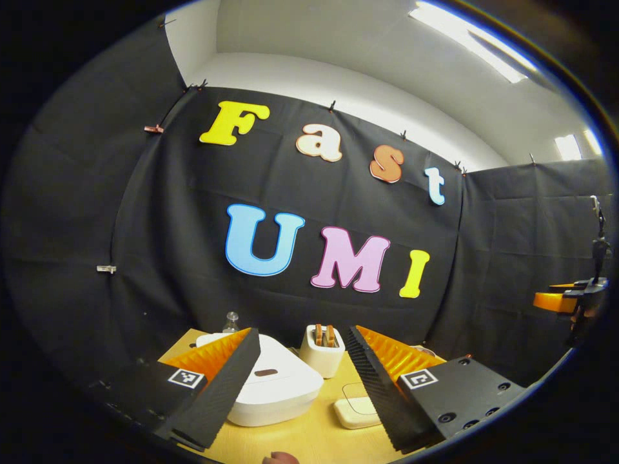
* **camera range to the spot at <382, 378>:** 71 mm
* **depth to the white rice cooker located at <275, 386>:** 284 mm
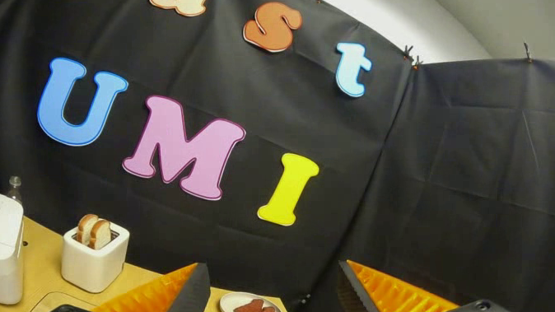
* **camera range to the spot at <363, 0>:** 1381 mm
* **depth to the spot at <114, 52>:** 749 mm
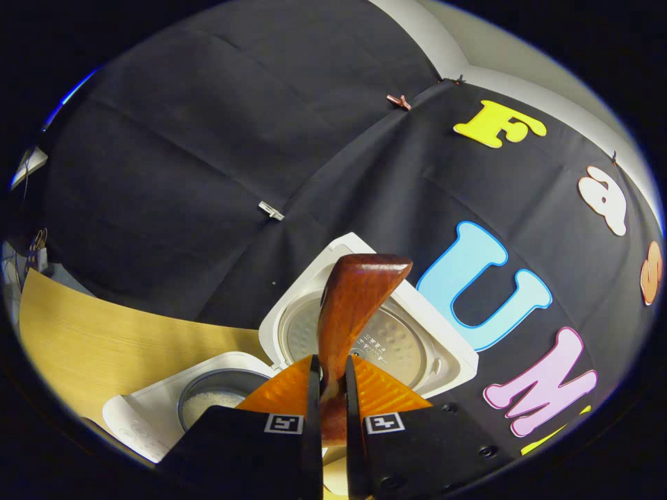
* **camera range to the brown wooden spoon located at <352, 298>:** 94 mm
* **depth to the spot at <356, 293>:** 93 mm
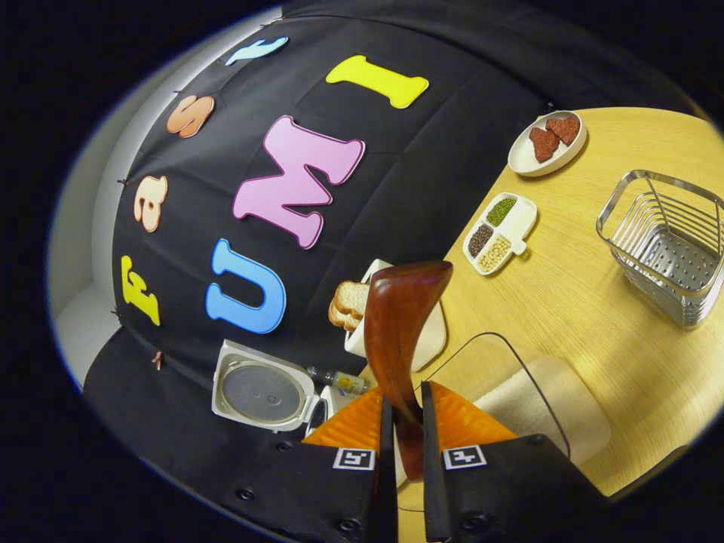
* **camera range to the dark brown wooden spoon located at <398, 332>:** 88 mm
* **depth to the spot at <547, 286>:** 233 mm
